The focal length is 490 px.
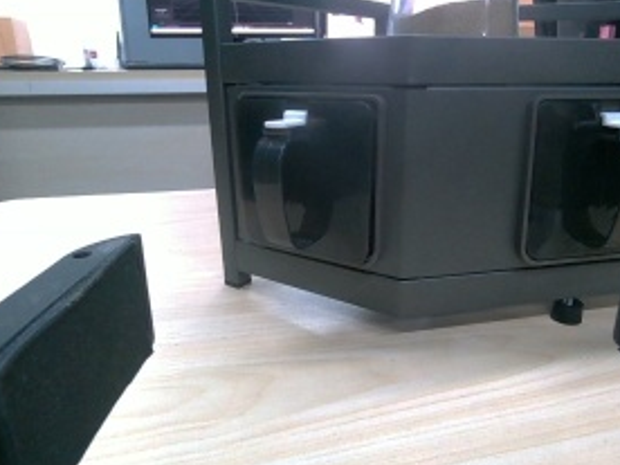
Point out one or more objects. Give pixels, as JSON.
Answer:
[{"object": "dark grey tray", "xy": [499, 160]}]

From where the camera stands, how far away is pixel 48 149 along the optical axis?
4.804ft

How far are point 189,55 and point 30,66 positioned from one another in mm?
583

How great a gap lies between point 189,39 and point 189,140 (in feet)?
1.699

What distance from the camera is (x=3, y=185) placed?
1463 mm

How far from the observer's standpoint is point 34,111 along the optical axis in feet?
4.670

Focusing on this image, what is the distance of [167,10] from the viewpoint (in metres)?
1.732

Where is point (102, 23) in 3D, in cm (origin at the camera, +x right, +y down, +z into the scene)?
(-139.7, -141.1, 331.4)

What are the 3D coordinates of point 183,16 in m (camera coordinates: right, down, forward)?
(-0.453, -0.774, 1.750)

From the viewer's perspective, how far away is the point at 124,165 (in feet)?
5.021

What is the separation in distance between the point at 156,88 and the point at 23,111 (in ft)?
1.212

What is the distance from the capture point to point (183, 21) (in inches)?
69.03

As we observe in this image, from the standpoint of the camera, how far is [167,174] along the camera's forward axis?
1570mm

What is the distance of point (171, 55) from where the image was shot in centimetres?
183.5

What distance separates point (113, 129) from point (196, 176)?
28.0cm
